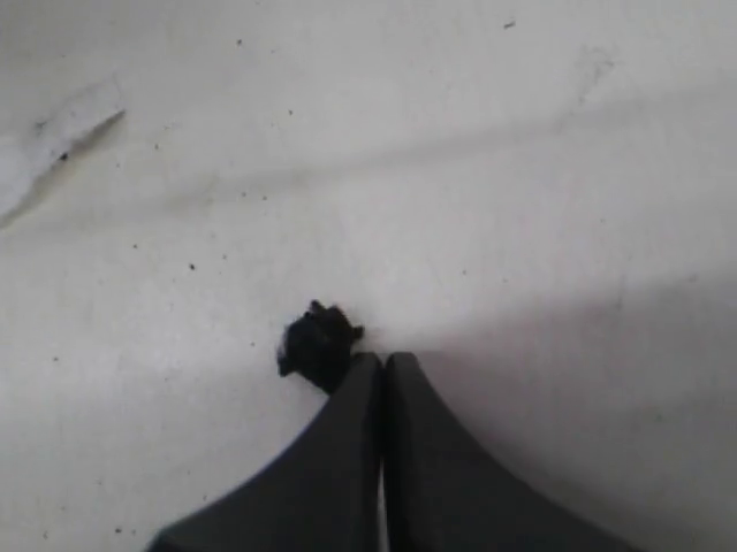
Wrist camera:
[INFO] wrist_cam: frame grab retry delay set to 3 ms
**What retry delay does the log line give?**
3 ms

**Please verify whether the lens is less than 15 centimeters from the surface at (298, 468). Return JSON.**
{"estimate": true}

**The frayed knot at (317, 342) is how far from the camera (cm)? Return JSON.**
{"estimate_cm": 12.4}

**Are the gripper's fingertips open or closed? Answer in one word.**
Closed

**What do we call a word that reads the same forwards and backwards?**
A word that reads the same in both directions is called a palindrome.

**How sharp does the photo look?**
The photo is soft and somewhat blurry, with little fine detail.

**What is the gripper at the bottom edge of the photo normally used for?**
It is used for grasping and picking up objects.

